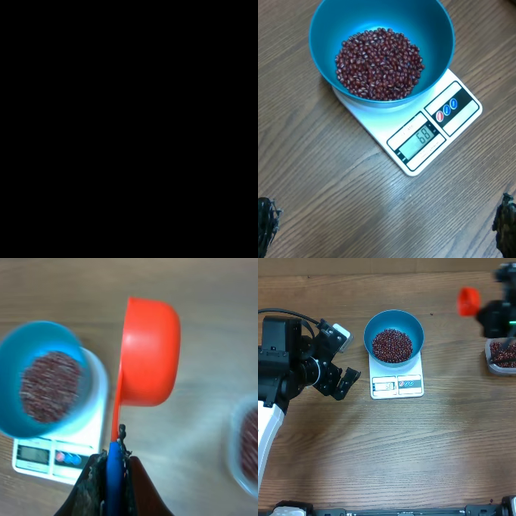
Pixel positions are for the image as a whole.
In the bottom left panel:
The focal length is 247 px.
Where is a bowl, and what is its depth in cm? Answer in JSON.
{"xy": [37, 387], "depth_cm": 38.9}
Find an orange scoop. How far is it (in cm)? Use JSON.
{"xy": [148, 349], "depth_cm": 11.4}
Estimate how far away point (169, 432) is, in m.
0.365
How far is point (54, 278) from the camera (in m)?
0.506
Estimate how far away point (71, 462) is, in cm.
38.1
